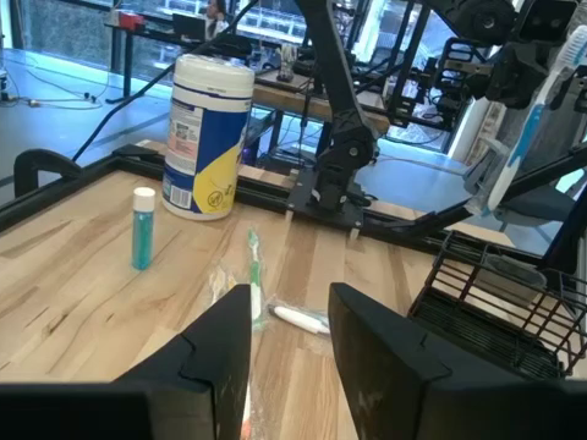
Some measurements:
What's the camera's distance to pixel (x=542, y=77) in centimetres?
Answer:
40
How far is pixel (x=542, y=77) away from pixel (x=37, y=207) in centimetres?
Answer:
59
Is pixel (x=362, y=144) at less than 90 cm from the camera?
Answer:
Yes.
